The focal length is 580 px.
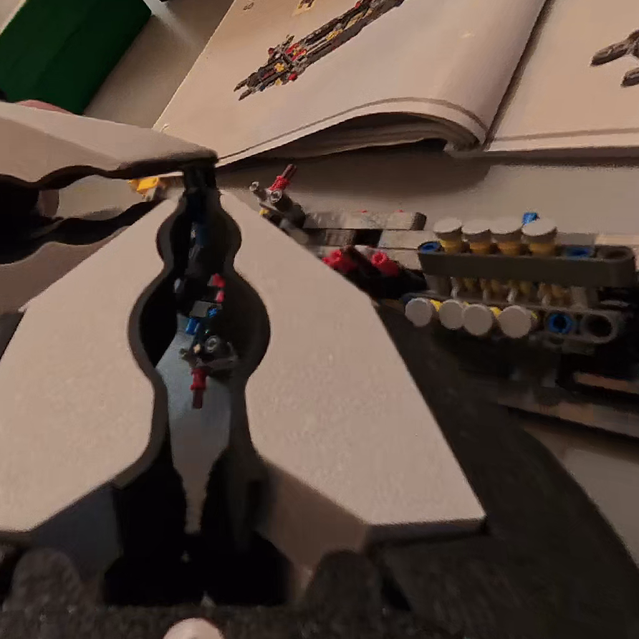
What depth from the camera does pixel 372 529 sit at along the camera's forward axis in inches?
2.70

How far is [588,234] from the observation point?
0.607 feet

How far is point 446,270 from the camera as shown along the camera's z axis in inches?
7.17

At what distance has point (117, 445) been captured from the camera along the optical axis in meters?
0.07

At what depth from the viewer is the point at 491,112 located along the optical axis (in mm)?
226

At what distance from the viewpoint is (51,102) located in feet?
1.61

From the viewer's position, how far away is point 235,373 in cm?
24.7

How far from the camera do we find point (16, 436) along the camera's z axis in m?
0.07

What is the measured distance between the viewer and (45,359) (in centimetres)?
8.0

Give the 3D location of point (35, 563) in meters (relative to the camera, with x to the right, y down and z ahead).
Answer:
(-0.030, 0.025, 0.058)
